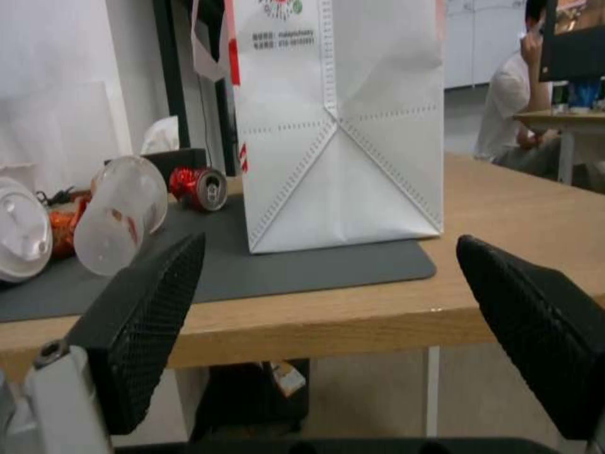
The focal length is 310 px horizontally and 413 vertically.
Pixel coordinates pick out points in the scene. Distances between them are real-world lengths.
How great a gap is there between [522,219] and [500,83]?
5.484 feet

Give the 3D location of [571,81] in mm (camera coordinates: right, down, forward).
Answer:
(950, -388, 1084)

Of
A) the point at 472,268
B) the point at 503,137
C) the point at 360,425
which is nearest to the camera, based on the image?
the point at 472,268

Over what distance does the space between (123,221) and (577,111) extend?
56.39 inches

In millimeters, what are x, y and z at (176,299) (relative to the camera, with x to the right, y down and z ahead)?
(-40, 17, 95)

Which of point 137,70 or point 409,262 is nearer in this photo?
point 409,262

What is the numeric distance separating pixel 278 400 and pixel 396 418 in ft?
1.437

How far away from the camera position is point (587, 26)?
40.24 inches

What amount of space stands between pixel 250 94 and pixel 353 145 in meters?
0.105

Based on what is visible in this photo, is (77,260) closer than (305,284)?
No

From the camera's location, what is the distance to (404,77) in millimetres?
276

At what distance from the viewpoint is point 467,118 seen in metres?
2.791

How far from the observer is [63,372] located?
6.2cm

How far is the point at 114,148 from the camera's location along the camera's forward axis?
821mm

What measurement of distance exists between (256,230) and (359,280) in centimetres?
11.9

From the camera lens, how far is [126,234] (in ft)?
1.048

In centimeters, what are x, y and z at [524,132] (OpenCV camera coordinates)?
(115.7, -37.5, 160.3)

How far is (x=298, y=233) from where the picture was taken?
30.9cm

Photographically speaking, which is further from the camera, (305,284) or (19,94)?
(19,94)

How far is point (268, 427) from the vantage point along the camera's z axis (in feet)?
3.722

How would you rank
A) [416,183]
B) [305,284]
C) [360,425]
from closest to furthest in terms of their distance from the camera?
[305,284]
[416,183]
[360,425]

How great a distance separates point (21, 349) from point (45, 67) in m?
0.864

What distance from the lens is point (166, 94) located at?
96.0cm
